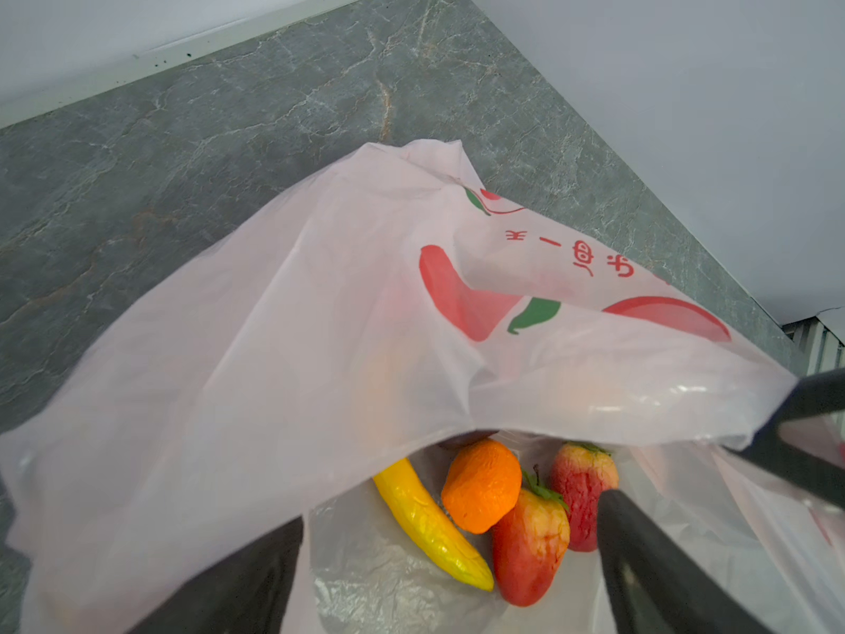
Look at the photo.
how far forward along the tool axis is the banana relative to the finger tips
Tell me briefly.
Approximately 93 millimetres.
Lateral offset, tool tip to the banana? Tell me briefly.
About 5 millimetres left, I think.
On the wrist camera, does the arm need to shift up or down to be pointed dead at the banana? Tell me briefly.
Down, in the image.
